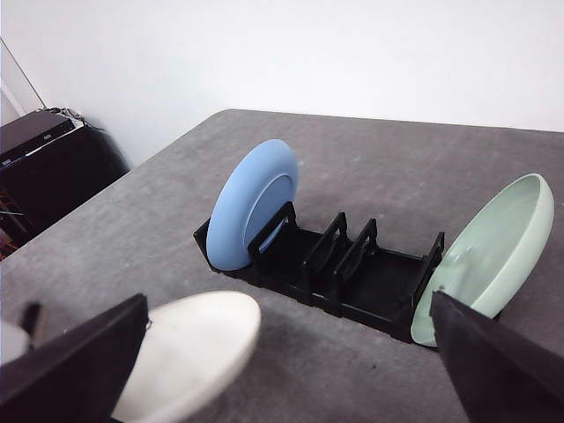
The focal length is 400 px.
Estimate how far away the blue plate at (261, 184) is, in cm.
53.4
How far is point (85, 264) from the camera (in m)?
0.733
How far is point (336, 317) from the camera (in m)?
0.503
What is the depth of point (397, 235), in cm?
58.8
